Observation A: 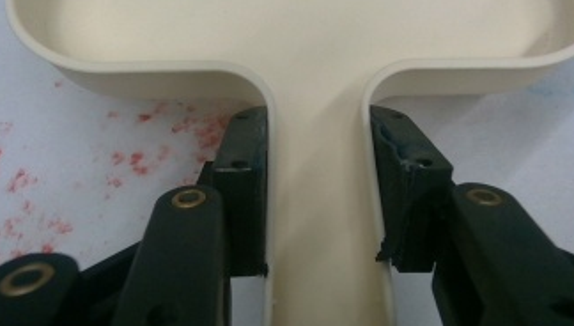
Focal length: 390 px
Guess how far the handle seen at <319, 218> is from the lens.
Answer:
0.10 metres
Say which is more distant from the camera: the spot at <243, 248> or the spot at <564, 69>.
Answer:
The spot at <564, 69>
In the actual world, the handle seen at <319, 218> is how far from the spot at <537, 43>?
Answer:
0.09 metres
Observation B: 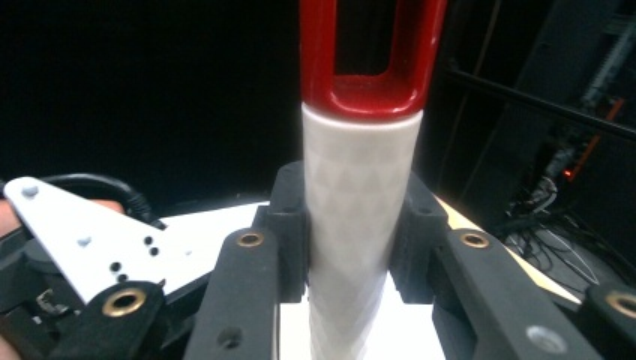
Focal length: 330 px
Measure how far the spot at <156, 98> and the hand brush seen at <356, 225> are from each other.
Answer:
1.10 metres
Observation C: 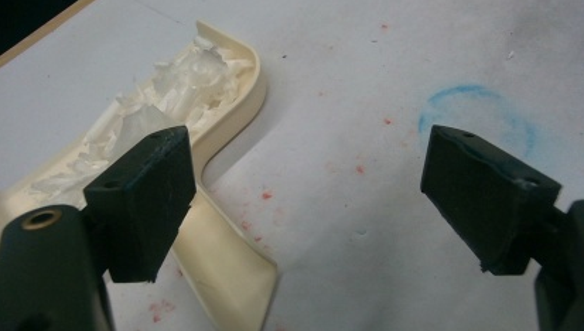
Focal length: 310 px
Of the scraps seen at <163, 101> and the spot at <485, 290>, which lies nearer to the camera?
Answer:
The spot at <485, 290>
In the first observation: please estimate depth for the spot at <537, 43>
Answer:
0.12 metres
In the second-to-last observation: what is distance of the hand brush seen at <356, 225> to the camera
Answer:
0.08 metres
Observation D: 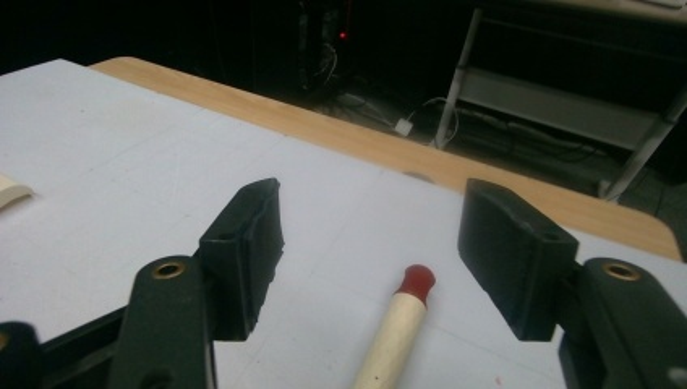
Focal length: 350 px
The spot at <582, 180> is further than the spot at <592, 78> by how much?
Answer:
0.28 metres
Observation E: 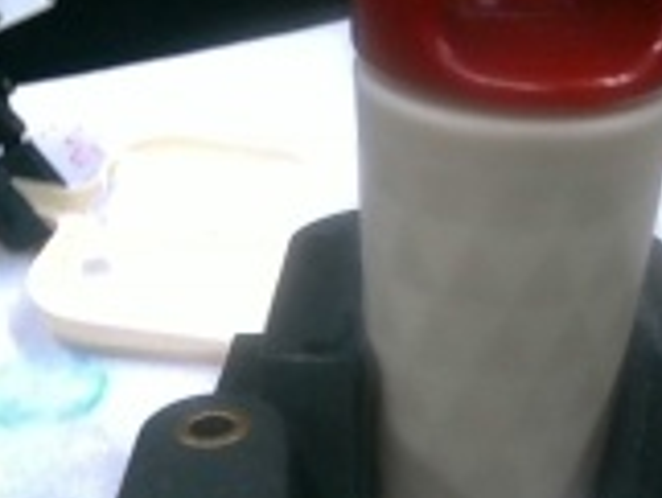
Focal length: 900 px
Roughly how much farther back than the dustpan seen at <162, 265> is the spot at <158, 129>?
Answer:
0.13 metres
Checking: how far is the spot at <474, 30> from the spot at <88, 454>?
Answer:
0.31 metres
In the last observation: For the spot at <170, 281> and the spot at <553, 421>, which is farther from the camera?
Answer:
The spot at <170, 281>
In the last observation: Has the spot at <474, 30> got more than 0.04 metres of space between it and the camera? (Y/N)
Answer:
Y
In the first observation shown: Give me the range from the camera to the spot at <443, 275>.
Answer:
0.07 metres
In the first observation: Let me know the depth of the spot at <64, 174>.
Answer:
0.14 metres
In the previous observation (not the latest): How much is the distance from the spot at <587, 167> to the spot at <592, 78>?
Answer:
0.53 metres
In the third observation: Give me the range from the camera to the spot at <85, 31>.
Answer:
0.30 metres
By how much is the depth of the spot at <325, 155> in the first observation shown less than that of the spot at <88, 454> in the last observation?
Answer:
0.24 metres
